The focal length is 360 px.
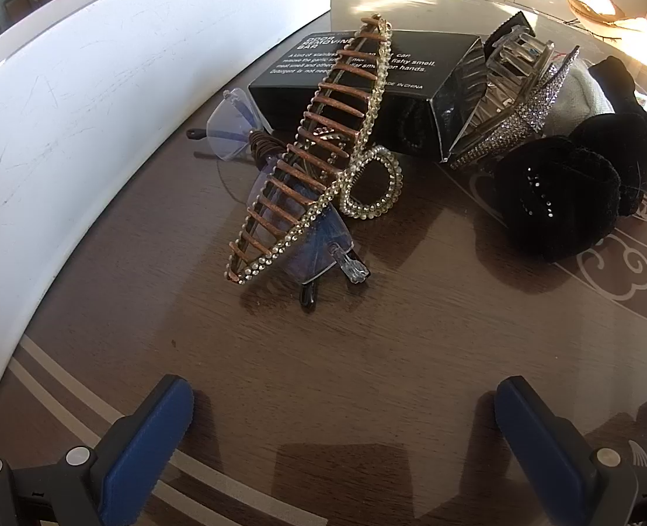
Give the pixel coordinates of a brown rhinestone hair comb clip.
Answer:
[315, 146]

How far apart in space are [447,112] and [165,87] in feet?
0.500

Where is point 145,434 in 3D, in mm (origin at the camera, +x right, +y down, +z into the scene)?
(-46, 43, 75)

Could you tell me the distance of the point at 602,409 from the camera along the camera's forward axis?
0.101 metres

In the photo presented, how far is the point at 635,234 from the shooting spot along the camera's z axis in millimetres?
147

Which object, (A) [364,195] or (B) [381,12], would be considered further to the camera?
(B) [381,12]

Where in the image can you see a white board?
(29, 117)

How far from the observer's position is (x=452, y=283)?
0.449 ft

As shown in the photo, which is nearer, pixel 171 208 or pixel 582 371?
pixel 582 371

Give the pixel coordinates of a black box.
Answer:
[351,76]

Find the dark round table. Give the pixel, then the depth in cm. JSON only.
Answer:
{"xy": [409, 339], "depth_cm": 12.5}

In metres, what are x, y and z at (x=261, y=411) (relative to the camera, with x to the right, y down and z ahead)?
(-0.021, 0.050, 0.113)

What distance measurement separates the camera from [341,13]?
314 mm

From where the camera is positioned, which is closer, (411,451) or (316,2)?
(411,451)

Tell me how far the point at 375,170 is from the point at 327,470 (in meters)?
0.132

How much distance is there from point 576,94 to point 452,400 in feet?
0.560

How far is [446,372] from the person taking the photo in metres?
0.117

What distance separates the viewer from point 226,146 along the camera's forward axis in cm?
17.6

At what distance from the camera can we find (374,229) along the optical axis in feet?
0.500

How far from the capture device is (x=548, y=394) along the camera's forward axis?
10.8 centimetres

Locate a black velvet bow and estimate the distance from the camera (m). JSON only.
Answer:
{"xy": [562, 192], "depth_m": 0.111}

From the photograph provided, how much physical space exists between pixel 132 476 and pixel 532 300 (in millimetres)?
152
